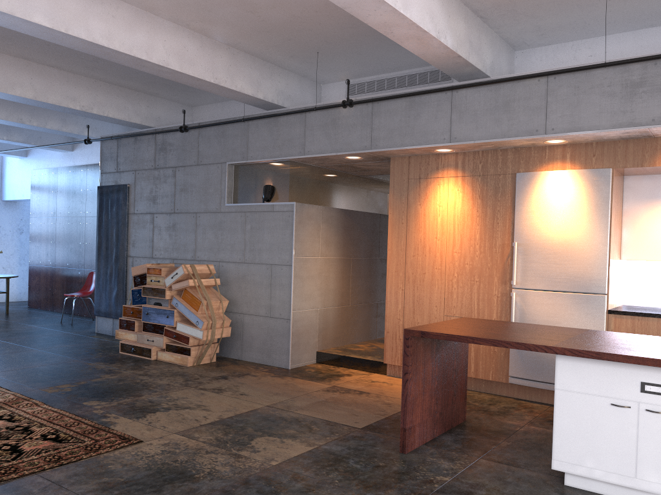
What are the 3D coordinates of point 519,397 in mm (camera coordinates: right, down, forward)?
(1785, 1492, 6199)

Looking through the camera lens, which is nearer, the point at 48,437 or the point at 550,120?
the point at 48,437

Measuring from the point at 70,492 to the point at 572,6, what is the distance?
582 centimetres

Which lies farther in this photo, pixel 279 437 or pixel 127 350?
pixel 127 350

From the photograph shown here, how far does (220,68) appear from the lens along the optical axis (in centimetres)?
679

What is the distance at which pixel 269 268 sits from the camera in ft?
24.7

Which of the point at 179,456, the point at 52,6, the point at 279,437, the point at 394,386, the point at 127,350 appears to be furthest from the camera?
the point at 127,350

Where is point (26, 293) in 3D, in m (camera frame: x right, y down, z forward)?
(-8.35, 0.86, 14.53)

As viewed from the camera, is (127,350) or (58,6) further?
(127,350)

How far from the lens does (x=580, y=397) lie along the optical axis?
12.4ft

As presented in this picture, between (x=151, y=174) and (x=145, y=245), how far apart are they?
3.64 feet

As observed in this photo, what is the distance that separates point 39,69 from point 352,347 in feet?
19.0

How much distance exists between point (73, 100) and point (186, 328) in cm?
380

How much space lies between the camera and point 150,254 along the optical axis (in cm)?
896

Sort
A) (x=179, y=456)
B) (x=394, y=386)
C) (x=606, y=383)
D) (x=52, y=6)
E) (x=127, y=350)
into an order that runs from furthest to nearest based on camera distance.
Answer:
(x=127, y=350), (x=394, y=386), (x=52, y=6), (x=179, y=456), (x=606, y=383)

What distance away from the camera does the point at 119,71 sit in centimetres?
803

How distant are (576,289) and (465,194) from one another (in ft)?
5.29

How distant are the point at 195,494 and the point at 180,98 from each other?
7451mm

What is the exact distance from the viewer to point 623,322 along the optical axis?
5568mm

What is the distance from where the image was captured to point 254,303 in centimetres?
769

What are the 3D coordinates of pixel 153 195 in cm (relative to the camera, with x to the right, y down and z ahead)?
(-314, -101, 892)

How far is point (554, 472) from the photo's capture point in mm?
4101

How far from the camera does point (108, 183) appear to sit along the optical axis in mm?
9618
